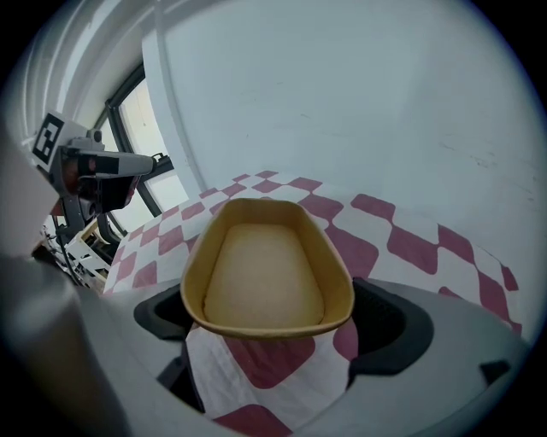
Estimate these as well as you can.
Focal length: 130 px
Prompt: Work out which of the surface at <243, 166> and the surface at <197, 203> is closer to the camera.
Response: the surface at <197, 203>

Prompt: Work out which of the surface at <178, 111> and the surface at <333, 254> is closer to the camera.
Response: the surface at <333, 254>

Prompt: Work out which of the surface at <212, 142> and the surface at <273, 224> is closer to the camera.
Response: the surface at <273, 224>

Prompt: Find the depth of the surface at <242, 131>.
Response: about 47.2cm

